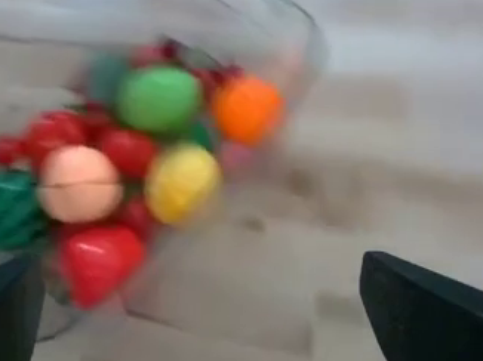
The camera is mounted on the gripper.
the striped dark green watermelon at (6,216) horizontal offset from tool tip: 12.4 centimetres to the left
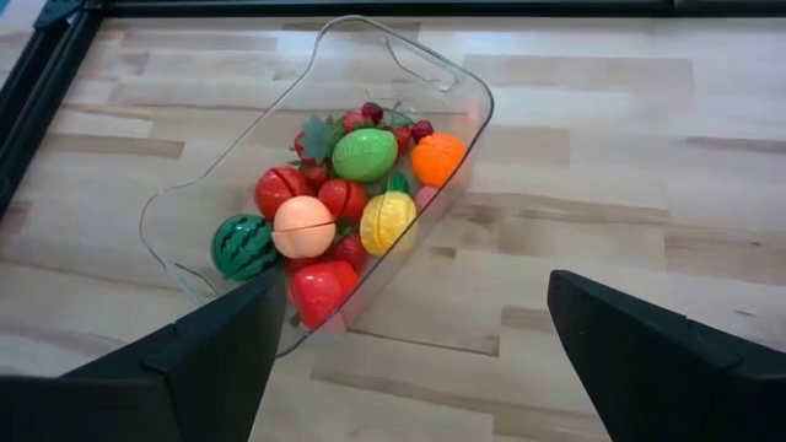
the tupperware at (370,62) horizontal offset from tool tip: 3.6 centimetres to the left
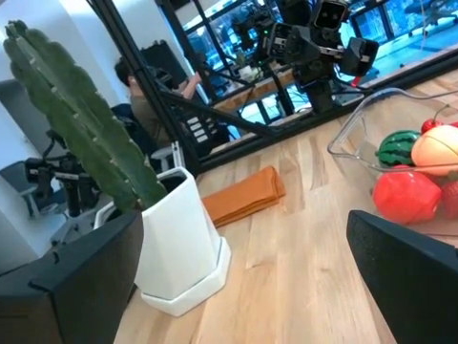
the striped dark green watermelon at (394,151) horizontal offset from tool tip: 19.2 centimetres to the right
